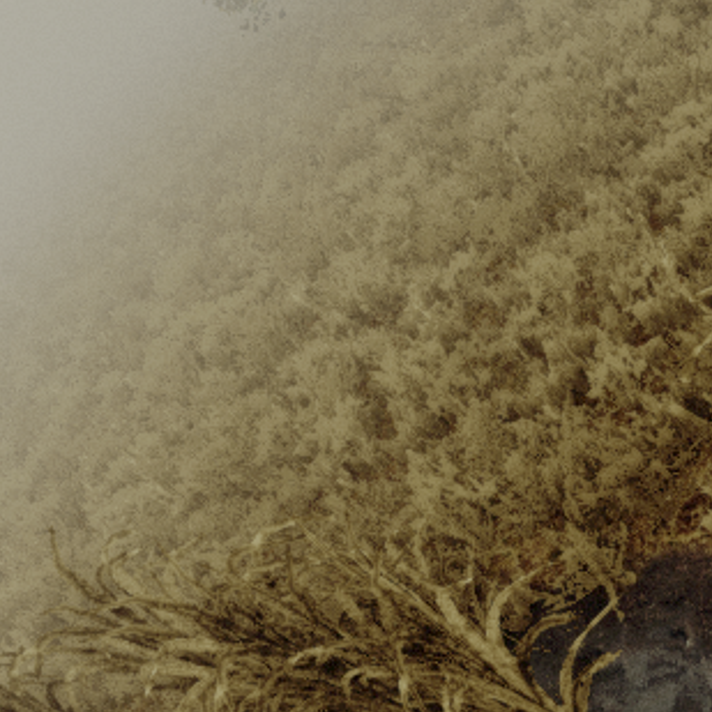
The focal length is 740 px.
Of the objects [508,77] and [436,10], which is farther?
[436,10]

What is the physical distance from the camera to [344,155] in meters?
10.7

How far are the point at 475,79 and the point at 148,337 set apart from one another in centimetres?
575

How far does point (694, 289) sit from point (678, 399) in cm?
91

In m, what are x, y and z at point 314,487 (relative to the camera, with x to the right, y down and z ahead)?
(-0.29, 1.00, 5.64)

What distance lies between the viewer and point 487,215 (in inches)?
263

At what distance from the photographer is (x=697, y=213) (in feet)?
14.9

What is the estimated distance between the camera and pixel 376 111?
10.7m

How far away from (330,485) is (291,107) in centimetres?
1072

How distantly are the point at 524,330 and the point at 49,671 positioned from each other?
5237 mm

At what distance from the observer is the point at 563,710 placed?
3296 millimetres

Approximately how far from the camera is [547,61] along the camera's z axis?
7810 mm

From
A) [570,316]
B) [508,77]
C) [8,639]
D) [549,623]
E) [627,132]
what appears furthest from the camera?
[508,77]

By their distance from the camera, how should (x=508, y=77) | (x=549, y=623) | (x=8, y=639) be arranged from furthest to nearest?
(x=508, y=77) → (x=8, y=639) → (x=549, y=623)

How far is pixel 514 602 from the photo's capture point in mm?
4111

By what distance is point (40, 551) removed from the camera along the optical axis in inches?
321

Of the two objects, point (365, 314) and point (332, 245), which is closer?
point (365, 314)

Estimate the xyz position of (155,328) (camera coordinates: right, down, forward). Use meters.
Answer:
(-2.89, -0.41, 11.10)

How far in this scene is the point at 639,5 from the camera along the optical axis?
7199 mm

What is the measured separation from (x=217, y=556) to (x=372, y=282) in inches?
121

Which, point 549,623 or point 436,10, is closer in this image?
point 549,623

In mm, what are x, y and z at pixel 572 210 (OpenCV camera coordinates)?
(1894, -1256, 6253)

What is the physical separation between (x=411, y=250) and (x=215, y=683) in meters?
5.37
